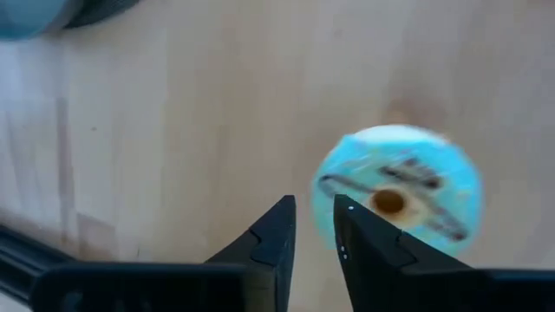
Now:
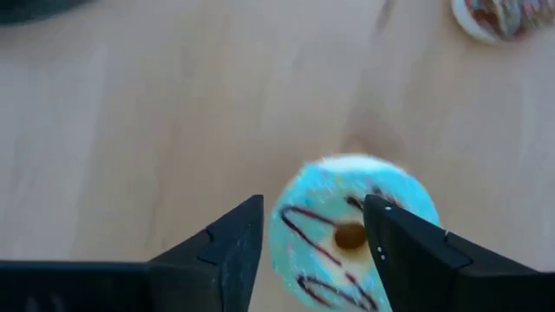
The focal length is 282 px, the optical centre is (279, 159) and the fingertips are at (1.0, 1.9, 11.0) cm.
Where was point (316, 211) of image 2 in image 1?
[354, 179]
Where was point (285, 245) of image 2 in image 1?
[325, 209]
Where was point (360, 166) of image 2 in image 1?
[395, 139]
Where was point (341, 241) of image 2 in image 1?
[381, 204]
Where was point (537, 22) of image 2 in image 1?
out of view
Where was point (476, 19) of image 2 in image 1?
out of view
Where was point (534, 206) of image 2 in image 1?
out of view
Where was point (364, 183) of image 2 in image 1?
[398, 155]
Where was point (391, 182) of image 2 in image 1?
[426, 154]
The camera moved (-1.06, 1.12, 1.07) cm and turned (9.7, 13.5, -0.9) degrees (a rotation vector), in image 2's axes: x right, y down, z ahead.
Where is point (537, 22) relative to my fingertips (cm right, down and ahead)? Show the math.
In image 1: out of view, so can't triangulate
Estimated depth ≈ 12.5 cm
Right of the camera = (x - centre x) · depth / focal length = (537 - 279) · 12.5 / 282 = 11.4 cm
Down from the camera = (y - centre y) · depth / focal length = (22 - 159) · 12.5 / 282 = -6.1 cm
Offset = (right, down, depth) - fingertips = (11.4, -6.1, 12.5) - (1.0, 1.9, 11.0) = (10.4, -8.0, 1.5) cm
Would closing now pinch that exact spot? no
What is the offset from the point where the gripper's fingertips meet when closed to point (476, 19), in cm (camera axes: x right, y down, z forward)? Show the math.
In image 1: out of view, so can't triangulate
Estimated depth ≈ 12.8 cm
Right of the camera ≈ 9.1 cm
Down from the camera ≈ -6.5 cm
Offset = (right, down, depth) - fingertips = (9.1, -6.5, 12.8) - (1.0, 1.9, 11.0) = (8.1, -8.4, 1.8) cm
Would closing now pinch that exact spot? no
